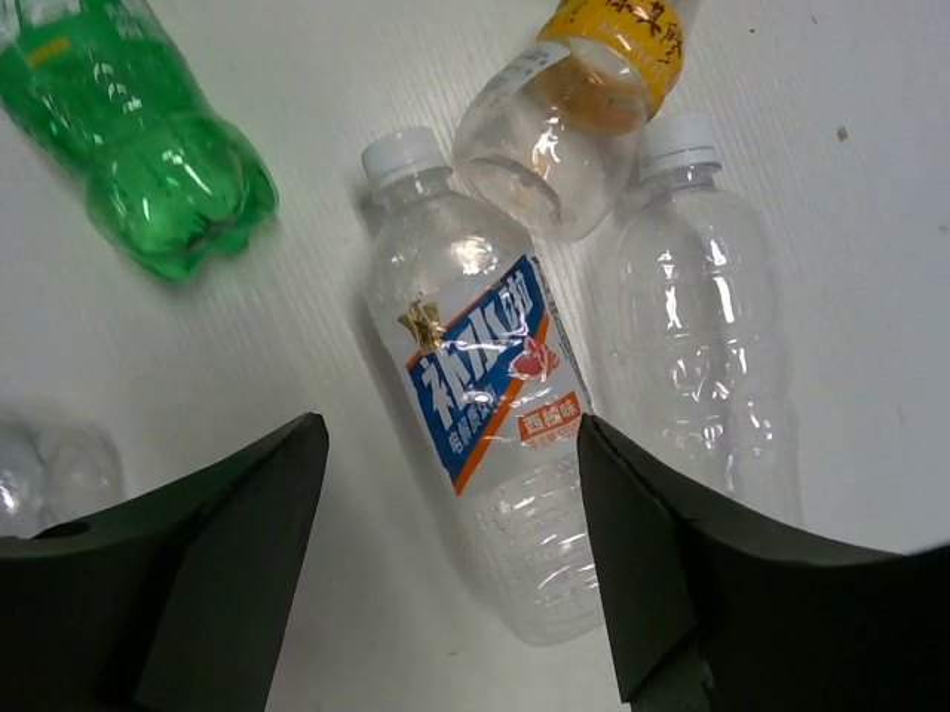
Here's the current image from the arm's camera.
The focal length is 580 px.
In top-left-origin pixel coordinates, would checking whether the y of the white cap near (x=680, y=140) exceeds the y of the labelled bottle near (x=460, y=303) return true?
no

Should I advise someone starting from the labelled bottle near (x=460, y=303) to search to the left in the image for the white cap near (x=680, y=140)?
no

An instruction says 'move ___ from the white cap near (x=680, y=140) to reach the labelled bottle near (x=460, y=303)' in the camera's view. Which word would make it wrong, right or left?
right

